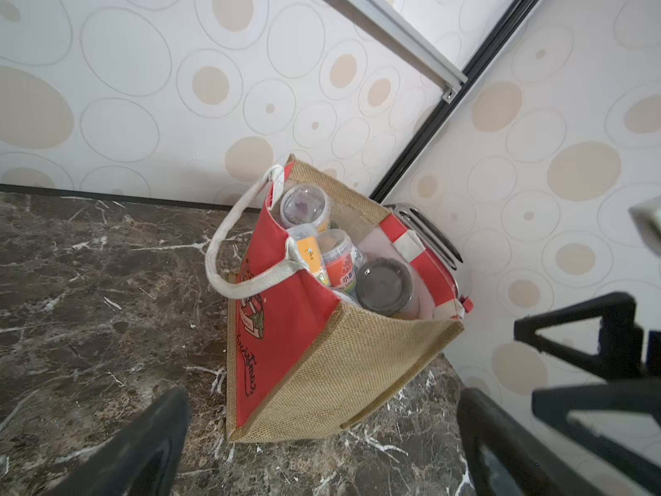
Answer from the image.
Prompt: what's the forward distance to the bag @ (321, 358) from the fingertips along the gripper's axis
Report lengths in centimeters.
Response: 12.2 centimeters.

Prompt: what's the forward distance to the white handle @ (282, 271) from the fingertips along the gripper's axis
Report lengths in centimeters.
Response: 15.6 centimeters.

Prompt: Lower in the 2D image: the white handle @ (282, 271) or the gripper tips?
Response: The gripper tips.

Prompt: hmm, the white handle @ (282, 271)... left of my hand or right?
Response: Left.

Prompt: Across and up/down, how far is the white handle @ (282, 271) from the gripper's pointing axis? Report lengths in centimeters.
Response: 3.6 centimeters left / 4.5 centimeters down.

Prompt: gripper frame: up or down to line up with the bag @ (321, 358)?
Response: Down.

